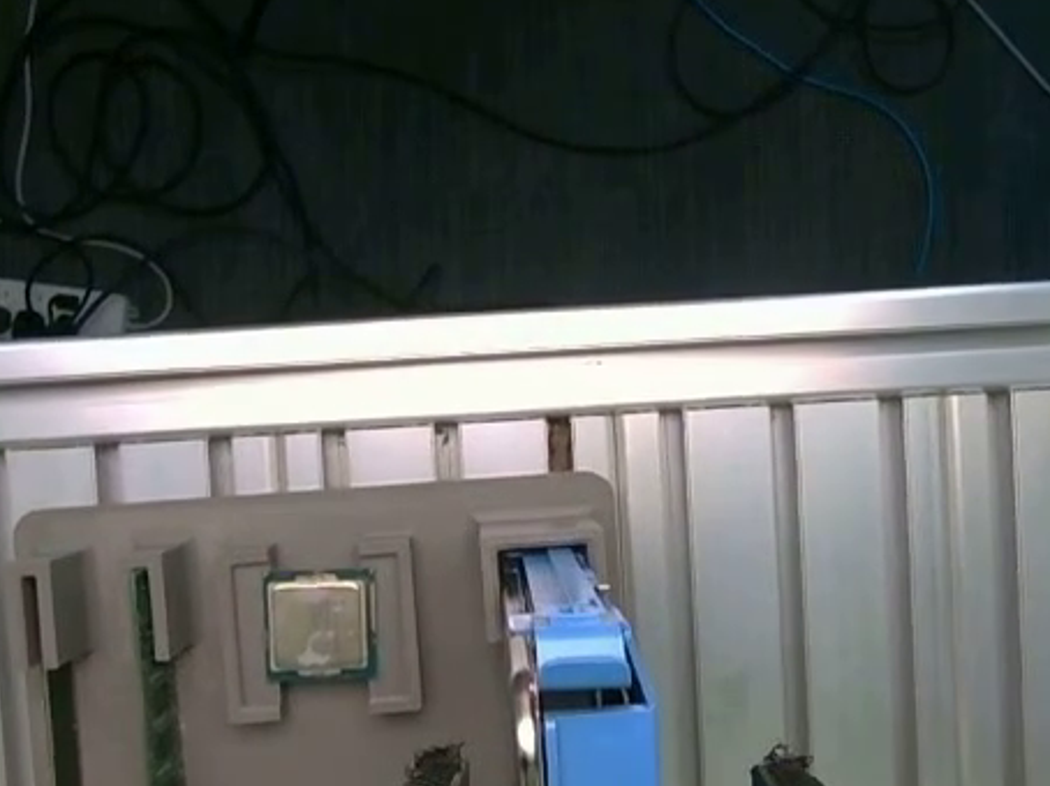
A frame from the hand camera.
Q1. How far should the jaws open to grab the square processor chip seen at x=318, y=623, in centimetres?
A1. ~3.5 centimetres

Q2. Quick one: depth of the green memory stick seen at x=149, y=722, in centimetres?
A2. ~29.0 centimetres

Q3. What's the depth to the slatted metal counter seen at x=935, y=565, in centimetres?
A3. ~32.9 centimetres

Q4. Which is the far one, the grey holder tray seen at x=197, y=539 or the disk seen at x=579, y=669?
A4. the grey holder tray

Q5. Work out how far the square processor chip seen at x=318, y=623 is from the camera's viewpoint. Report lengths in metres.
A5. ~0.302 metres

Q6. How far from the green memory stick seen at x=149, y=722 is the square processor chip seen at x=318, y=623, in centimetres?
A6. ~6.1 centimetres

